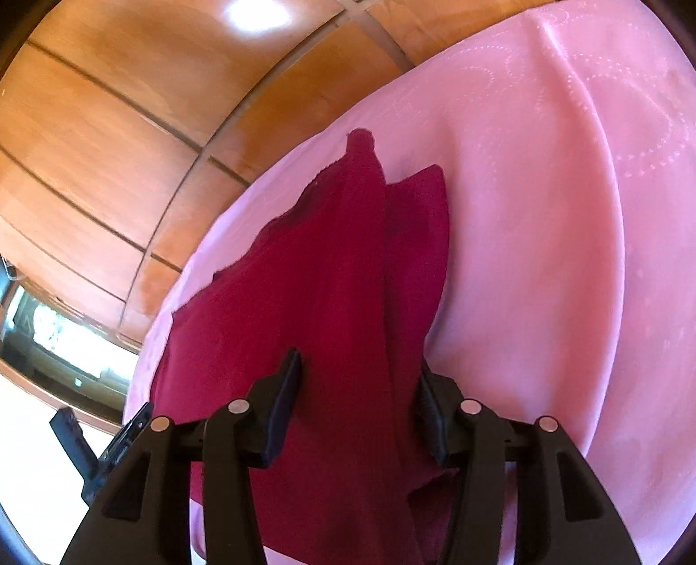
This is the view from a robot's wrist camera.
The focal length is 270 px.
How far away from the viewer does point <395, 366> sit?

The depth is 10.6 cm.

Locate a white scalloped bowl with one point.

This photo doesn't show any white scalloped bowl.

